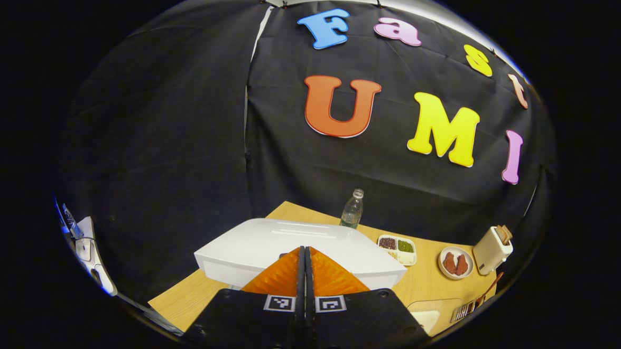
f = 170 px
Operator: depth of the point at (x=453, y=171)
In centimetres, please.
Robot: 52.1 centimetres
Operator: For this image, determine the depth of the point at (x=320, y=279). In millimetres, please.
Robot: 91 millimetres
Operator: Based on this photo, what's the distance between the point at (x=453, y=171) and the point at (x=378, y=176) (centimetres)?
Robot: 34.6 centimetres
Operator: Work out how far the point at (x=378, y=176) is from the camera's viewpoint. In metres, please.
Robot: 0.644 metres
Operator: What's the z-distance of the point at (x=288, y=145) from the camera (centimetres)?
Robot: 71.9 centimetres
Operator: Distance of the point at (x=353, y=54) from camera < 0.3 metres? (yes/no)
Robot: no
